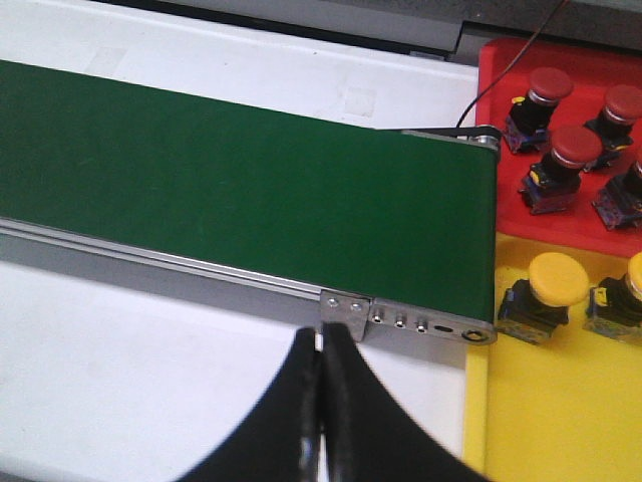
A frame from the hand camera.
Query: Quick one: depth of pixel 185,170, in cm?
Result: about 36.7 centimeters
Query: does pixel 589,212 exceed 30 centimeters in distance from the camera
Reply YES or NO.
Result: YES
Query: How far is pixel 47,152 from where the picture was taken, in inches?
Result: about 14.7 inches
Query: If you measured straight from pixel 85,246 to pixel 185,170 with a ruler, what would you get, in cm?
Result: about 8.6 centimeters
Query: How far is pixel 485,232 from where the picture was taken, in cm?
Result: about 34.5 centimeters
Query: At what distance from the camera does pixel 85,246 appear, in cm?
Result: about 33.9 centimeters
